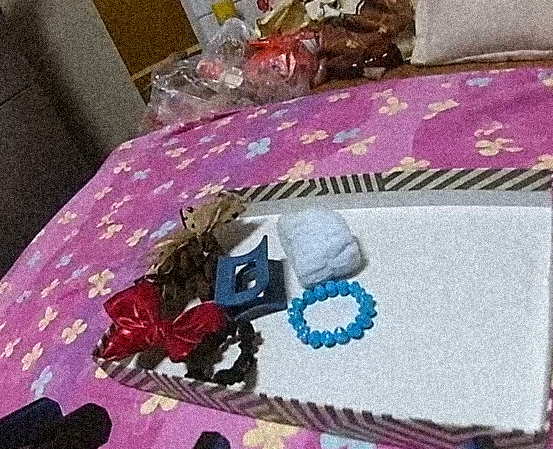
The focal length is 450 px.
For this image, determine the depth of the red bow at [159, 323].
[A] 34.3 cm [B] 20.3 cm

A

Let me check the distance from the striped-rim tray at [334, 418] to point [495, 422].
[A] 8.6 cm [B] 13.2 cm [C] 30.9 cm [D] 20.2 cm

A

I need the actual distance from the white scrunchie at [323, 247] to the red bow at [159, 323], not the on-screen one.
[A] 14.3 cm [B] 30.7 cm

A

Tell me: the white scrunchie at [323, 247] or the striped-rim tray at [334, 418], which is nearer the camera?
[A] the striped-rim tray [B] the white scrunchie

A

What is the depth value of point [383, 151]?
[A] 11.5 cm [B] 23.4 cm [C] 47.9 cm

C

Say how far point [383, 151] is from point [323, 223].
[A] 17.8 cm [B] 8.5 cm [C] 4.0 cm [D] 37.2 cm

A

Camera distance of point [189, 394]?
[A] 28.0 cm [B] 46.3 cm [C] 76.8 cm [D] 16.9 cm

A

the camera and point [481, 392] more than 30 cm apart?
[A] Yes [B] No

B

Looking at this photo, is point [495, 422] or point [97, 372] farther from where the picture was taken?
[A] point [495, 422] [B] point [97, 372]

B

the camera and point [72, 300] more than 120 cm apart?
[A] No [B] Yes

A

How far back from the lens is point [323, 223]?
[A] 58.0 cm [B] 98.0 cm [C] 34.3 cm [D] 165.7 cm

C

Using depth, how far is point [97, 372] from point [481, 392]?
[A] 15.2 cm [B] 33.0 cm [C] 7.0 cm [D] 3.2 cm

B

